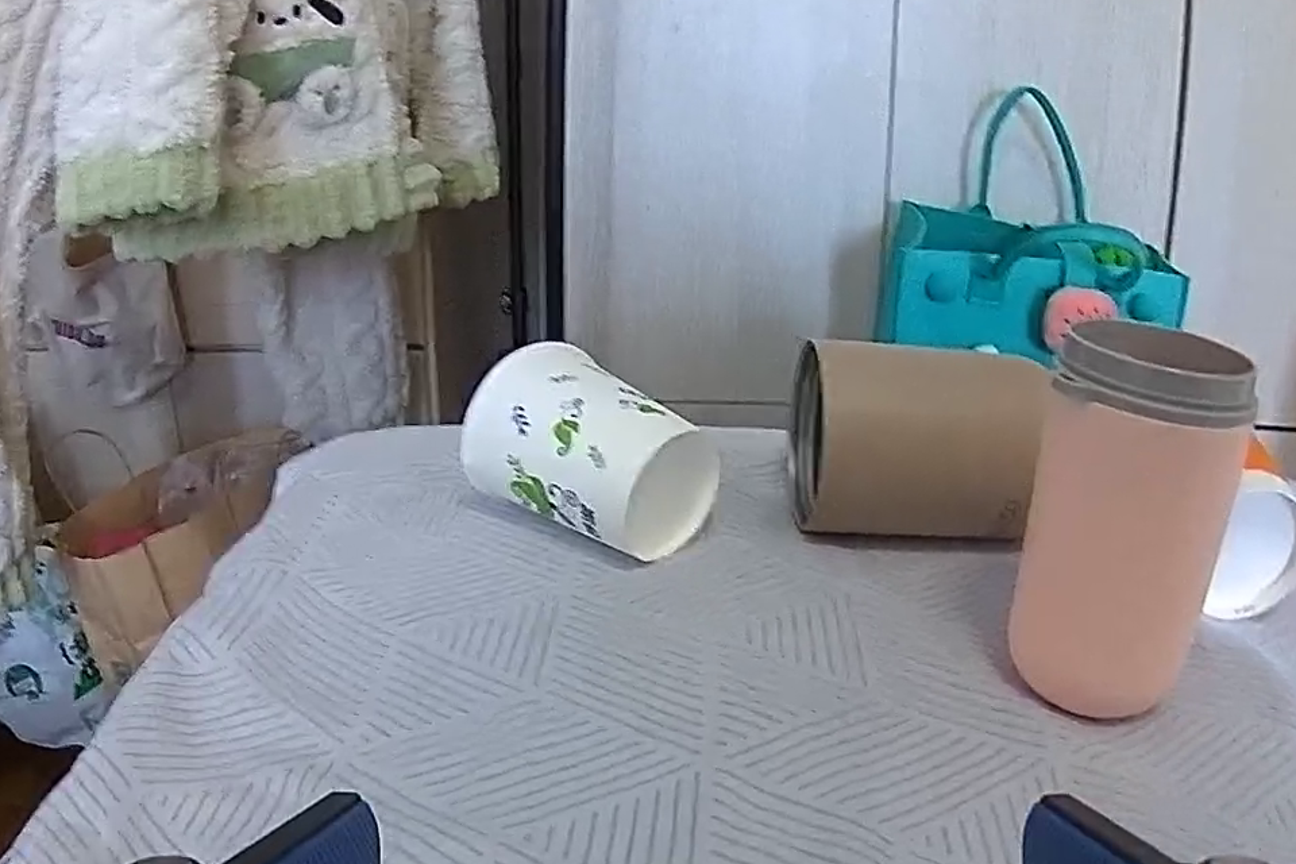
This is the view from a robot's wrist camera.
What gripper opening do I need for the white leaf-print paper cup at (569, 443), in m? Around 0.057 meters
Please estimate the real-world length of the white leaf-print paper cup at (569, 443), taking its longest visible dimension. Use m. Around 0.099 meters
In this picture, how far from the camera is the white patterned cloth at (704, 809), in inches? Around 10.0 inches
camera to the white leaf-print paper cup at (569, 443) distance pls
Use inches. Around 14.1 inches
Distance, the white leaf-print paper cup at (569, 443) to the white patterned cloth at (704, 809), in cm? Around 15.6 centimeters
